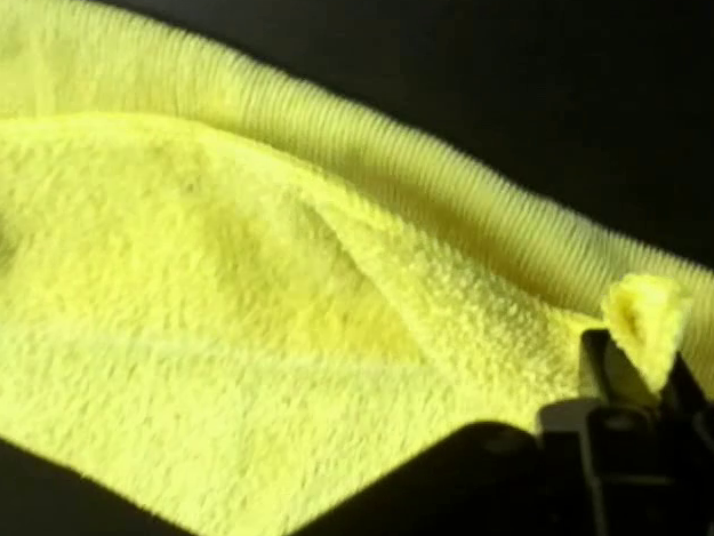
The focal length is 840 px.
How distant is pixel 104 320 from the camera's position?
255 millimetres

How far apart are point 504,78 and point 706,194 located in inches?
2.36

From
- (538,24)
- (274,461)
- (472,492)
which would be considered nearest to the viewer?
(472,492)

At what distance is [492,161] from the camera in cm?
21.9

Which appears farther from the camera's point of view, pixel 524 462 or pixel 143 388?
pixel 143 388

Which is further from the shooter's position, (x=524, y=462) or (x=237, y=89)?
(x=237, y=89)

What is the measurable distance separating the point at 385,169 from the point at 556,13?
0.059 meters

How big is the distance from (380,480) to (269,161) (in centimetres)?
12.7

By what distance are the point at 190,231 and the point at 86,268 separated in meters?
0.036

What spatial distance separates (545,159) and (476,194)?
0.066ft

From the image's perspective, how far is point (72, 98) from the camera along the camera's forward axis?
0.244 meters

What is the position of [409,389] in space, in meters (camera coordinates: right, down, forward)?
(0.014, 0.032, 0.223)

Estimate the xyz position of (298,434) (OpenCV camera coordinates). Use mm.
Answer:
(-16, 47, 243)

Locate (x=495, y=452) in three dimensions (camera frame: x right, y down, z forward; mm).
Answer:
(19, 26, 115)

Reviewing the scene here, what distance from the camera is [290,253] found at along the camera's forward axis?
9.04 inches

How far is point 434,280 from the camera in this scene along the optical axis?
0.203m

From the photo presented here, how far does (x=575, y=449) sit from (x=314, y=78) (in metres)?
0.136

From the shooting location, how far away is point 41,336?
264 mm

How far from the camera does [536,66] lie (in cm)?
20.7

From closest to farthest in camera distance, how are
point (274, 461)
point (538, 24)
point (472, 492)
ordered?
point (472, 492), point (538, 24), point (274, 461)

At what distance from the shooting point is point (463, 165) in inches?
8.58

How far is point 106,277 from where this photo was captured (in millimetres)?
252

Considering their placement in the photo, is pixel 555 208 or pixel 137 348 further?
pixel 137 348
